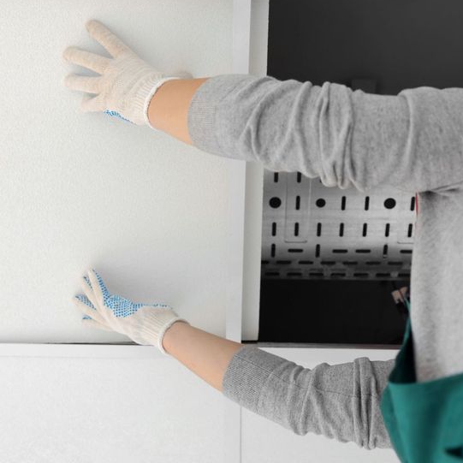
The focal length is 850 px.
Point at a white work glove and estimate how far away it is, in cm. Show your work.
Position in the image: (115, 77)
Edges: (71, 46), (155, 128)
Size in pixels = sqrt((155 - 71)^2 + (128 - 46)^2) = 117 px
True size ≈ 19.5 cm
Distance from the camera = focal length * true size / size in pixels = 850 * 19.5 / 117 = 141.7 cm
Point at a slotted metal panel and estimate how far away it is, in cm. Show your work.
Position in the image: (335, 229)
Edges: (263, 221), (412, 240)
Size in pixels = sqrt((412 - 263)^2 + (240 - 221)^2) = 150 px
True size ≈ 29.0 cm
Distance from the camera = focal length * true size / size in pixels = 850 * 29.0 / 150 = 164.3 cm
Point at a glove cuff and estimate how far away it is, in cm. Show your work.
Position in the image: (148, 95)
Edges: (143, 123), (160, 74)
Size in pixels = sqrt((160 - 143)^2 + (123 - 74)^2) = 52 px
True size ≈ 8.1 cm
Distance from the camera = focal length * true size / size in pixels = 850 * 8.1 / 52 = 132.4 cm
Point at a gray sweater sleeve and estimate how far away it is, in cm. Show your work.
Position in the image: (311, 394)
Edges: (224, 374), (380, 412)
Size in pixels = sqrt((380 - 224)^2 + (412 - 374)^2) = 161 px
True size ≈ 25.2 cm
Distance from the camera = focal length * true size / size in pixels = 850 * 25.2 / 161 = 133.0 cm
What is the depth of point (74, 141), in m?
1.538
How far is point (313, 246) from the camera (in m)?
1.645
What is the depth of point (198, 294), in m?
1.637
